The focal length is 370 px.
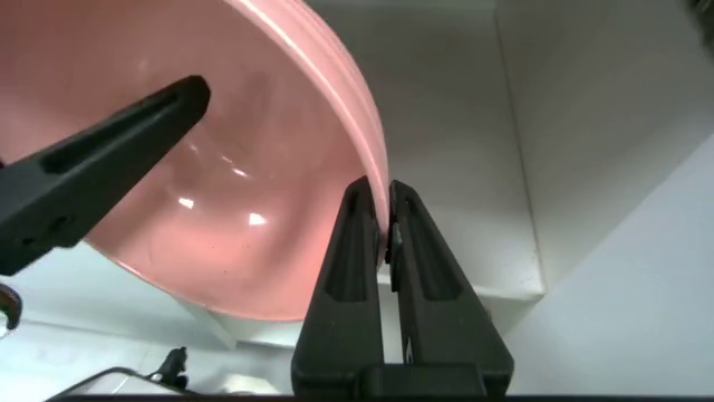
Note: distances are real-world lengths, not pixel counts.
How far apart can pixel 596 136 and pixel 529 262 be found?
0.394 ft

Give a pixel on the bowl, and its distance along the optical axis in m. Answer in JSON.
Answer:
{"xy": [223, 168], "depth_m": 0.173}

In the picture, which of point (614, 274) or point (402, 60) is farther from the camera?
point (402, 60)

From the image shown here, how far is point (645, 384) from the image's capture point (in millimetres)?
186

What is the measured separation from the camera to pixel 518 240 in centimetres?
32.0

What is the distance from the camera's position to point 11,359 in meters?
0.684

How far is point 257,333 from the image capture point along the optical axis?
57.0cm

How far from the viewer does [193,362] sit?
2.152 feet

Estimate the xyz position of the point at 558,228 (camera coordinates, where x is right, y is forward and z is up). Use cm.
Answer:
(15.7, 28.1, -2.2)

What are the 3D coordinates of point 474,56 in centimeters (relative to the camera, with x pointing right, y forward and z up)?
(14.7, 44.9, 17.8)

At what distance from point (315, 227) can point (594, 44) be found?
23.8 cm

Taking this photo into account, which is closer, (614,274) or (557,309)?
(614,274)

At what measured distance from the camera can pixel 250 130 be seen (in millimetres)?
160

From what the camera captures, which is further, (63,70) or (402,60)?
(402,60)

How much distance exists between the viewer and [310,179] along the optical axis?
159 mm

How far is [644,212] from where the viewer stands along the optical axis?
0.616 feet

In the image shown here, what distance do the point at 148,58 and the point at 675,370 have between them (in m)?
0.271
